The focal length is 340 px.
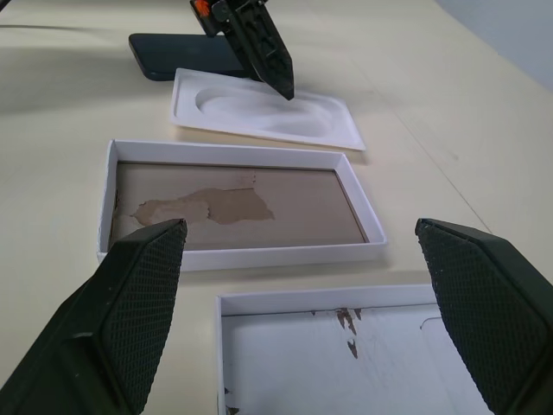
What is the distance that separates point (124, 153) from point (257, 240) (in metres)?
0.114

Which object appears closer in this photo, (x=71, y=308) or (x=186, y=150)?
(x=71, y=308)

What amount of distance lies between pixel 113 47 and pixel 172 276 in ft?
1.131

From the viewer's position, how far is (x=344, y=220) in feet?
0.810

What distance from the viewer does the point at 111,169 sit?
0.223 metres

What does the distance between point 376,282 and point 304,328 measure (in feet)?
0.193

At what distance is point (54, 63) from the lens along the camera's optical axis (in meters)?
0.309

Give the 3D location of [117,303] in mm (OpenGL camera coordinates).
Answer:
(-28, -17, -61)

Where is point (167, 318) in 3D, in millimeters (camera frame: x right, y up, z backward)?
(-26, -27, -83)

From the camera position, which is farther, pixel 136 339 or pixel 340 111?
pixel 340 111

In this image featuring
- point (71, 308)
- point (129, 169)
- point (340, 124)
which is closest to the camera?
point (71, 308)

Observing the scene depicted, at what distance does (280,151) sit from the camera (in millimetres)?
263

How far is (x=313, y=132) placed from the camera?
0.309 metres

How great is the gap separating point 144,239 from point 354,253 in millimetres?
164

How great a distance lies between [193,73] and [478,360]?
1.077ft

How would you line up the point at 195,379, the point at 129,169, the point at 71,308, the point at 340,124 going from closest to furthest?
the point at 71,308
the point at 195,379
the point at 129,169
the point at 340,124

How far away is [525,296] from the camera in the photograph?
6.1 cm

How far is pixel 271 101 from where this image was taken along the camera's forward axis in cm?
32.7

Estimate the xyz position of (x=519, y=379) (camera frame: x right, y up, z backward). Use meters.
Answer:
(0.045, -0.031, -0.061)

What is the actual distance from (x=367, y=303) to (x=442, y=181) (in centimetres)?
16.2

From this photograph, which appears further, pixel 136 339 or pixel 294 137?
pixel 294 137

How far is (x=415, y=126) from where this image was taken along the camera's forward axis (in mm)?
357

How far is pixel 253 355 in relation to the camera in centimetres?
17.1
